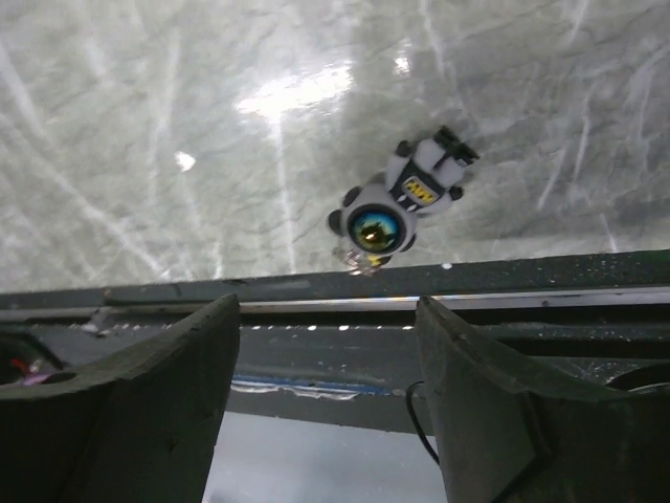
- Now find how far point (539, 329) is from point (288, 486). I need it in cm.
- 36.9 centimetres
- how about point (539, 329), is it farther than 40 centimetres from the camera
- No
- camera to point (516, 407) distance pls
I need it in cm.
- 6.0 centimetres
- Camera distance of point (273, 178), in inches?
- 6.8 inches
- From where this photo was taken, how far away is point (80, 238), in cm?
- 25.4 centimetres
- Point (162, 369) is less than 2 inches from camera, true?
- No
